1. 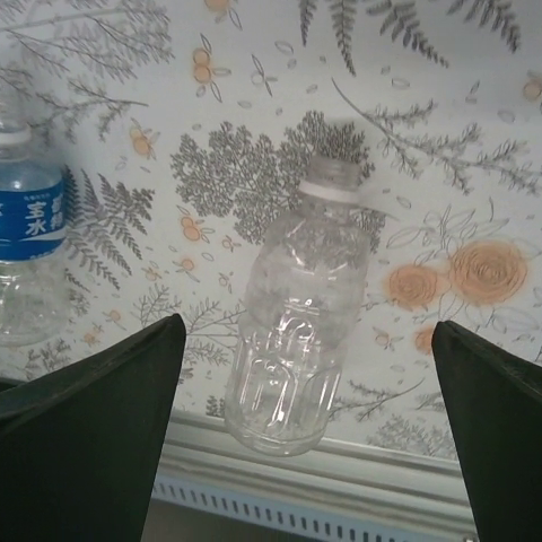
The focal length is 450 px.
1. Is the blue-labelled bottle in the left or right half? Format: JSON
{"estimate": "left"}
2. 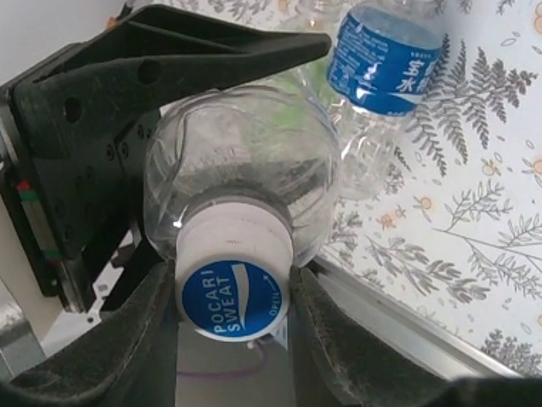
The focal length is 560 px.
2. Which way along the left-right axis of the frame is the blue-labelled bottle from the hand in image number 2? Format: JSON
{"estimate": "right"}
